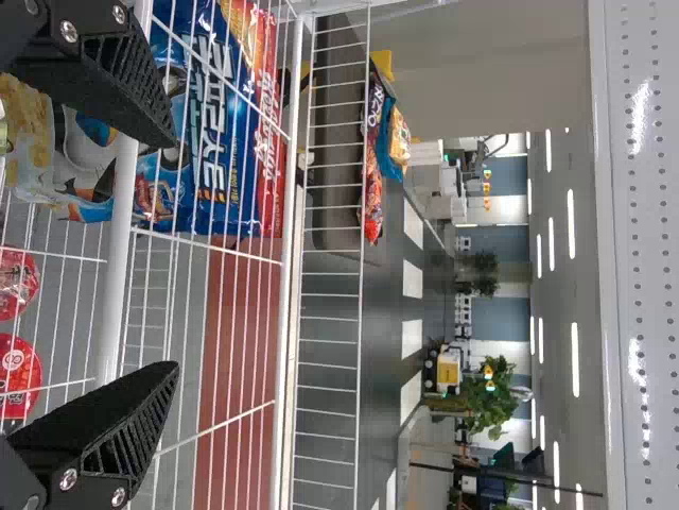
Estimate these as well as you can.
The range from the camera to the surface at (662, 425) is 14.6 in.
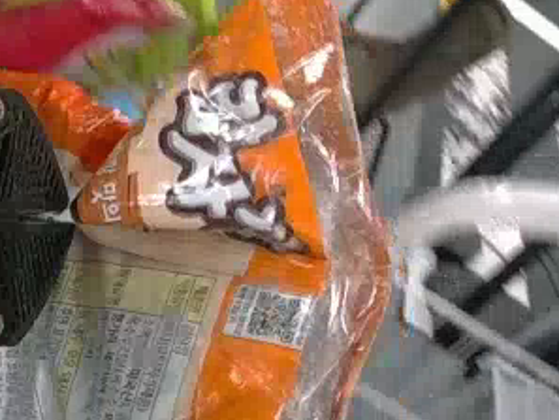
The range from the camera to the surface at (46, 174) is 6.7 in.
